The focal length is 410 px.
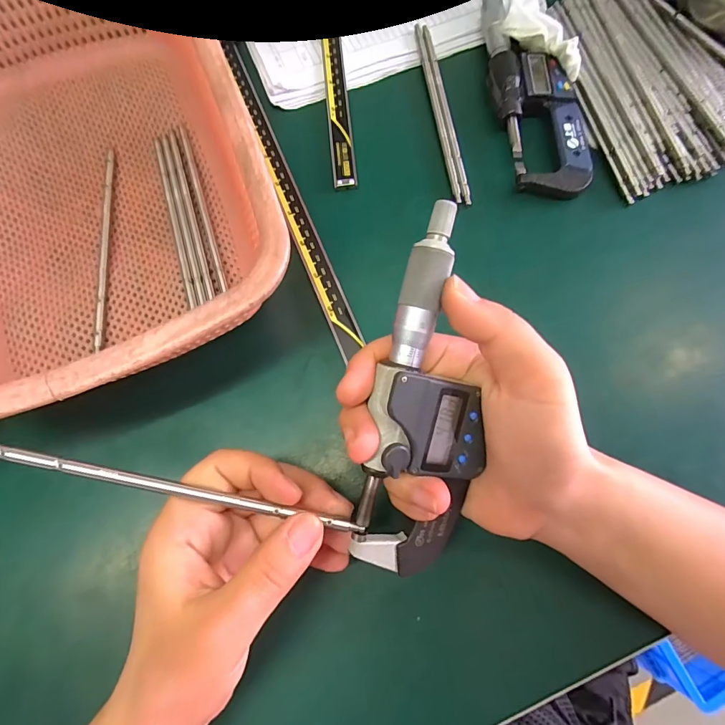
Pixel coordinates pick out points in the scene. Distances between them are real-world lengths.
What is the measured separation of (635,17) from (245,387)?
380 mm

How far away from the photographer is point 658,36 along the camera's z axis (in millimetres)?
296

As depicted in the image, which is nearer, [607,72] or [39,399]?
[39,399]

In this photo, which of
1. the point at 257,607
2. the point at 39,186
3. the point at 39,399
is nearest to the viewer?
the point at 257,607

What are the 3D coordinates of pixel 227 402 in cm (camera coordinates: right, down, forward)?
(-8.3, 2.5, 25.4)

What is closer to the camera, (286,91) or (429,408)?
(429,408)

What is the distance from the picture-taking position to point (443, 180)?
11.42 inches

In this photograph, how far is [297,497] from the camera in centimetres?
17.7

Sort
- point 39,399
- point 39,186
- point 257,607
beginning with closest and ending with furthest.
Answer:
point 257,607
point 39,399
point 39,186

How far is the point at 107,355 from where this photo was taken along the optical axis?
18.4 cm

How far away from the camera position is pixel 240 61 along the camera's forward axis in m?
0.316

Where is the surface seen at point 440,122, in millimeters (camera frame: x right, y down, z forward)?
(57, -173, 298)

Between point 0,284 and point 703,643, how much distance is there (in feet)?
1.433

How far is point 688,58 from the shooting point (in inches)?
11.67

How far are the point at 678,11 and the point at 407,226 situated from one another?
0.273 metres

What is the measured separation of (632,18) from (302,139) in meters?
0.253

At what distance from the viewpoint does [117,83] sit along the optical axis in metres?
0.304

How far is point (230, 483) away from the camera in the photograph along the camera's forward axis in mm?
181

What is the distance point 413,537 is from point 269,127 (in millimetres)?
288

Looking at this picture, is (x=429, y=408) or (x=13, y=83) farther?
(x=13, y=83)

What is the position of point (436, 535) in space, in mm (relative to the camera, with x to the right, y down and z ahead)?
(35, 81, 192)

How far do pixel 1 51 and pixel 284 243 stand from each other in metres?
0.285

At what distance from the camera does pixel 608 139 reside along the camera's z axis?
28.5cm
